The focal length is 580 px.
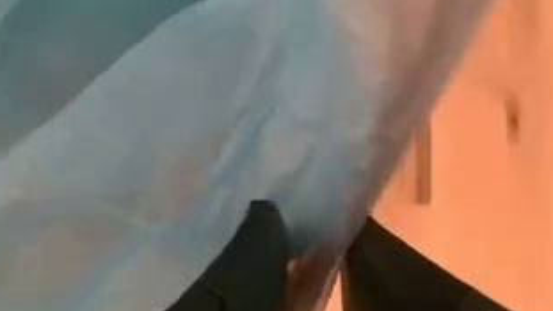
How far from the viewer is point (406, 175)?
0.38m

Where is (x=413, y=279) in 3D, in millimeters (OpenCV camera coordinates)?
(18, 16, 77)

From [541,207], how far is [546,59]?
0.303 feet

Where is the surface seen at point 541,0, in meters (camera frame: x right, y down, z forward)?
(0.166, -0.097, 0.360)

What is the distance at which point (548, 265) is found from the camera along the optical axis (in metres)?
0.36

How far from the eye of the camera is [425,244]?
37.3 cm

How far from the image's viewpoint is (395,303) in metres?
0.07

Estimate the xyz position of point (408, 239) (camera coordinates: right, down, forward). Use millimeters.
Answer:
(85, 54, 375)

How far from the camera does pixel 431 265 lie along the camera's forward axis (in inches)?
3.15

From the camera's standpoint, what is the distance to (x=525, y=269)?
36.1 centimetres

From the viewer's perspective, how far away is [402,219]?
37.6 cm

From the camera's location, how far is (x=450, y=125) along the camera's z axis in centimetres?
37.0

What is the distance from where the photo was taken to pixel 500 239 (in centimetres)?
36.4
